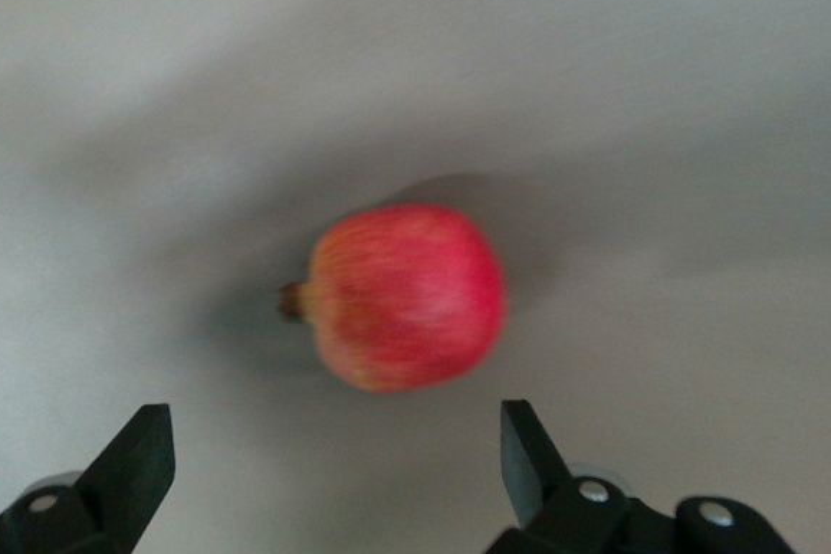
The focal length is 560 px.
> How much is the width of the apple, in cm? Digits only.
7.5
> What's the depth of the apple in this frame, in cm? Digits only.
19.2
